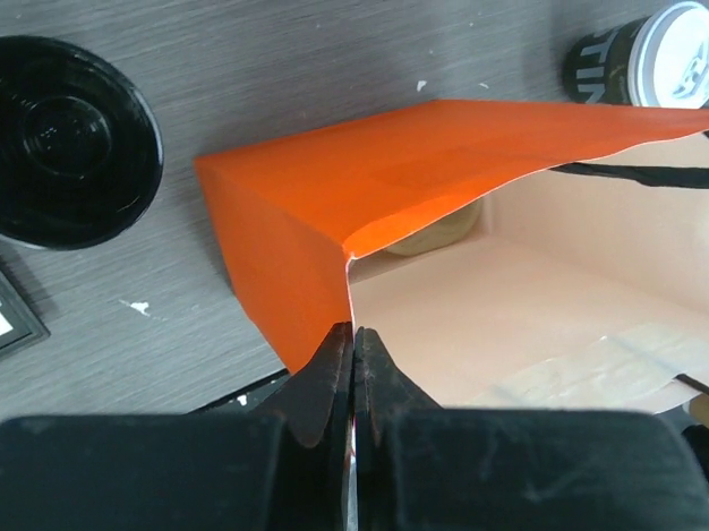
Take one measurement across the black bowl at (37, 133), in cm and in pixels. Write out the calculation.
True size ≈ 8.7 cm
Edge pixels: (7, 238), (71, 45)
Apparent size = √((71 − 7)² + (238 − 45)²) = 203 px
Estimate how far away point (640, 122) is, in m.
0.21
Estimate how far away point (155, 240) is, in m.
0.35
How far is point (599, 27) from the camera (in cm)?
46.7
